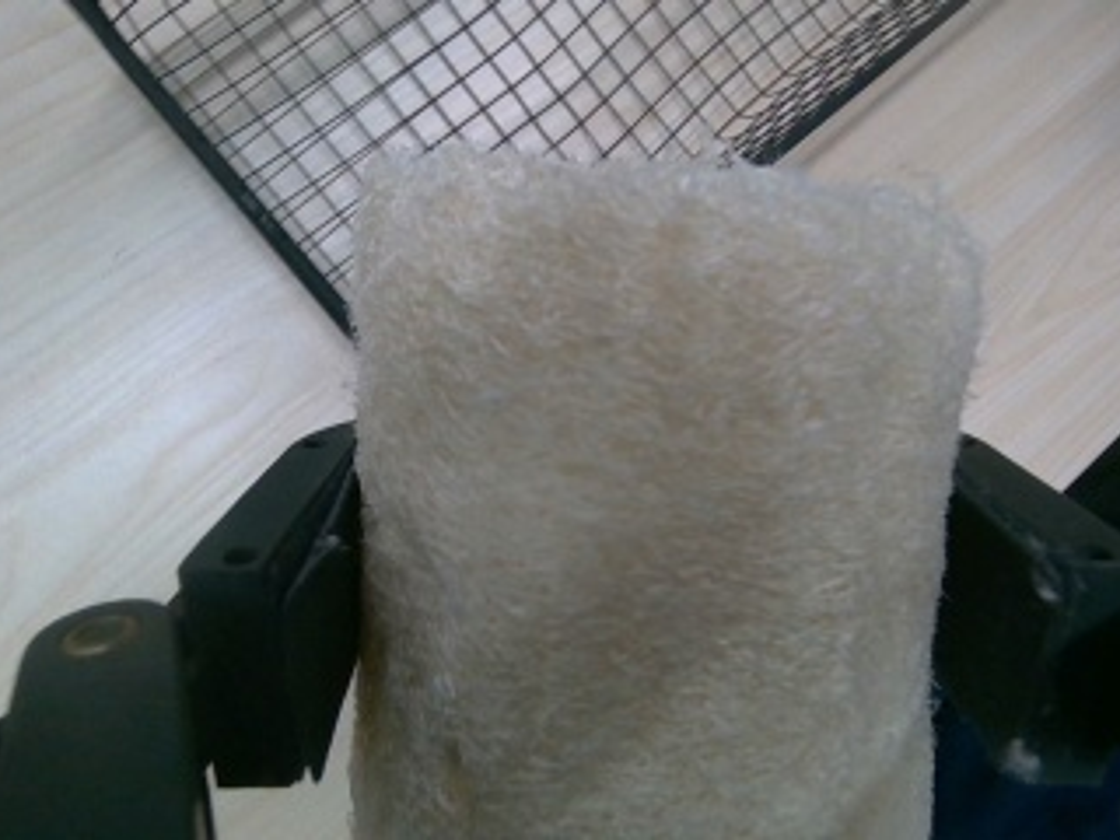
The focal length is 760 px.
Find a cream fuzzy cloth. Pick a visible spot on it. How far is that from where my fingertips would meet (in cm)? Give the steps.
Where the fingertips would meet: pixel (621, 470), depth ≈ 11.4 cm
Cream fuzzy cloth: pixel (666, 337), depth ≈ 6.3 cm
Ahead = object depth - fingertip depth = 6.3 - 11.4 = -5.1 cm
Right of the fingertips ≈ 0.0 cm
Down from the fingertips ≈ -1.4 cm
Total distance = √(ahead² + right² + down²) = √((-5.1)² + 0.0² + (-1.4)²) = 5.3 cm
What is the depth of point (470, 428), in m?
0.068
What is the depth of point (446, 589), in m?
0.070
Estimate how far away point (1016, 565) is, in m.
0.072
